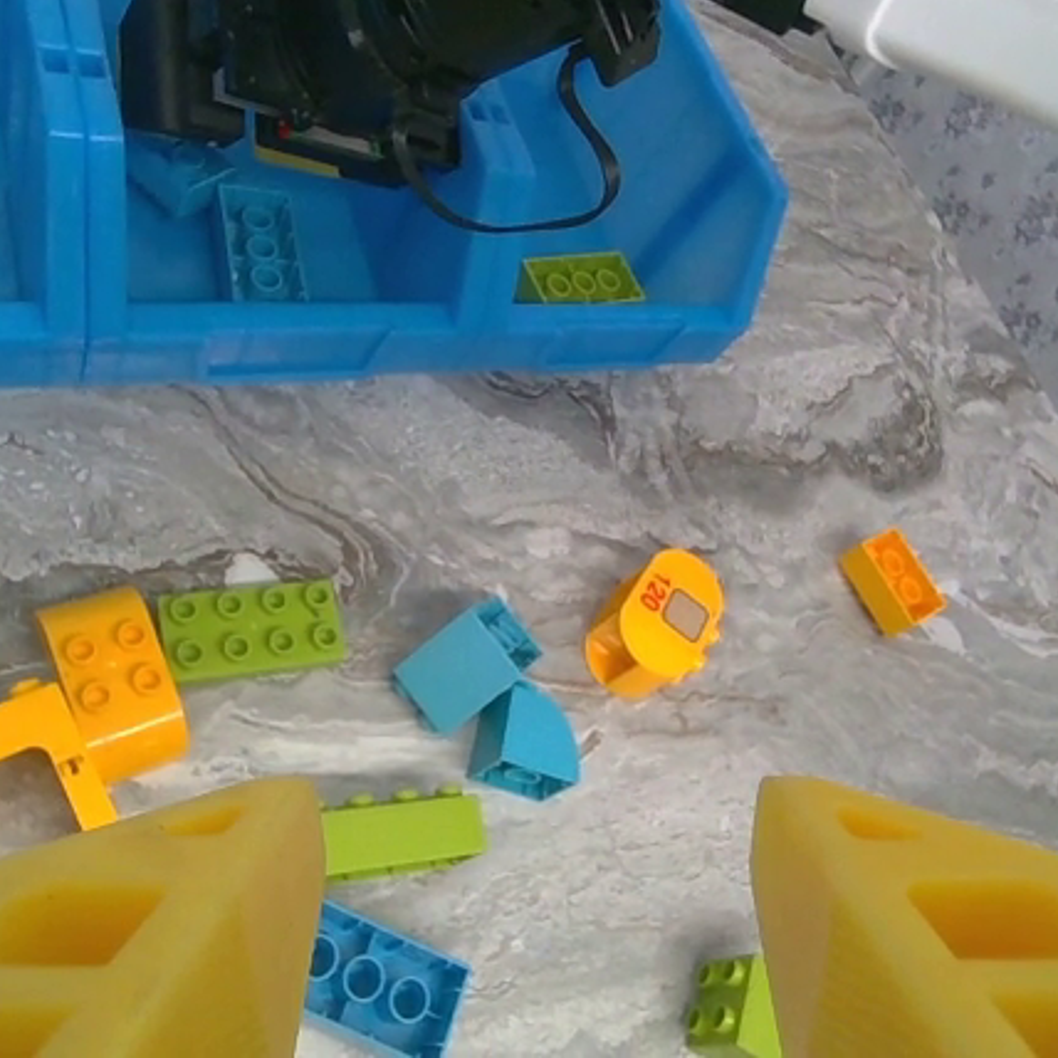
Which is horizontally closer to the image's left edge, the small orange brick at (891, 579) or the green brick at (579, 278)? -> the green brick
If this photo were rotated 90 degrees clockwise, would the small orange brick at (891, 579) end up above or below the orange square brick at (117, 676)? -> below
If this image had been mistakenly mirrored left-to-right, on which side of the orange square brick at (117, 676) would the green brick at (579, 278) appear, right or left? -> left
